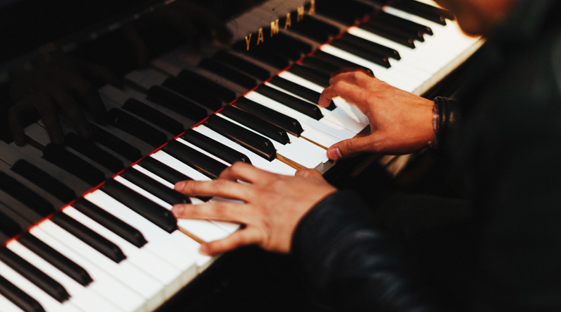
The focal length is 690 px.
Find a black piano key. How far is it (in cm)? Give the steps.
Pixel: (141, 205)
Opposite edges: (104, 183), (176, 226)
Apparent span = √((176 − 104)² + (226 − 183)²) = 84 px
Actual span ≈ 8.8 cm
Distance from the camera = focal length × actual span ÷ apparent span = 690 × 8.8 ÷ 84 = 72.3 cm
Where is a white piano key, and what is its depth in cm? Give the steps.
Pixel: (136, 254)
Opposite edges: (65, 207), (180, 286)
Apparent span = √((180 − 65)² + (286 − 207)²) = 140 px
Actual span ≈ 13.8 cm
Distance from the camera = focal length × actual span ÷ apparent span = 690 × 13.8 ÷ 140 = 68.0 cm
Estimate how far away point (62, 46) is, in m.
0.684
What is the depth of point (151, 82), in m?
0.819
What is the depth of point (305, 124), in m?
0.852
